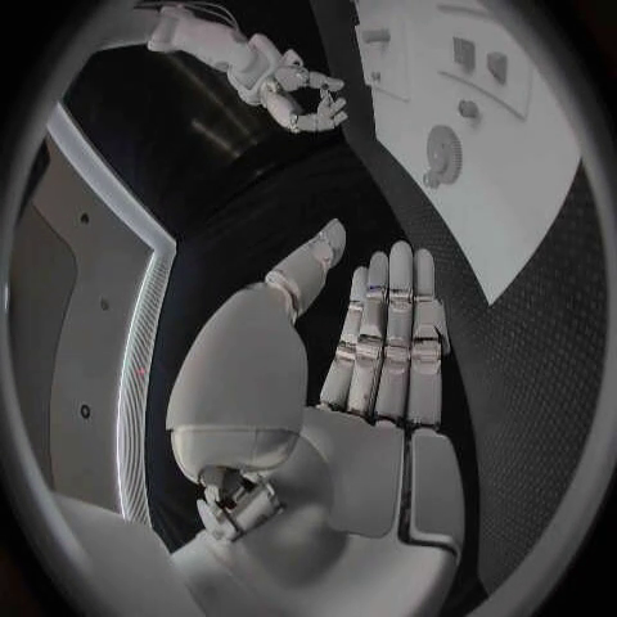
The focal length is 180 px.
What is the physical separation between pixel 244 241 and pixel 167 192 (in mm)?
835

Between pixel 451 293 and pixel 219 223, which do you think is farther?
pixel 219 223

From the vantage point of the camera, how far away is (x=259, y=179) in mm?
1309

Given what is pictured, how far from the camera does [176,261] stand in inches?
54.02

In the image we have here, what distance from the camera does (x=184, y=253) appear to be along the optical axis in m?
1.369

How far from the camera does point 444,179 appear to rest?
0.516 feet

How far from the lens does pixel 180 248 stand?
1.423 metres

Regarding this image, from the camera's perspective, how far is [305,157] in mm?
1241

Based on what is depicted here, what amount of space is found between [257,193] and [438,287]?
1.457 meters

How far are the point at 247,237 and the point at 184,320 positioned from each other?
0.680m

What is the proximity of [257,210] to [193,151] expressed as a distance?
626mm

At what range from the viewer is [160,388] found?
0.896m

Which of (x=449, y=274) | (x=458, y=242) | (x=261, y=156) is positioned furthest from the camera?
(x=261, y=156)

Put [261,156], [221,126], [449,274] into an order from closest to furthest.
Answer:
[449,274] < [221,126] < [261,156]

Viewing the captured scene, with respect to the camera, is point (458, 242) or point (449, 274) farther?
point (449, 274)

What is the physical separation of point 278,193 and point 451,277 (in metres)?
1.309

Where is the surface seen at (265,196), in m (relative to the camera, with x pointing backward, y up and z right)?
(-1.271, 0.729, -0.374)

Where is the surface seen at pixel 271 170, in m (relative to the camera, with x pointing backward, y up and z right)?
(-1.271, 0.931, -0.335)

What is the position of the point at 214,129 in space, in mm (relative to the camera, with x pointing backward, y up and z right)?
(-813, 953, -649)

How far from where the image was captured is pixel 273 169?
1267mm

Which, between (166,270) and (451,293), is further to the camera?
(166,270)

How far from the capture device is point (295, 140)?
1087 millimetres

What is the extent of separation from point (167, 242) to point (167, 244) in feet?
0.077
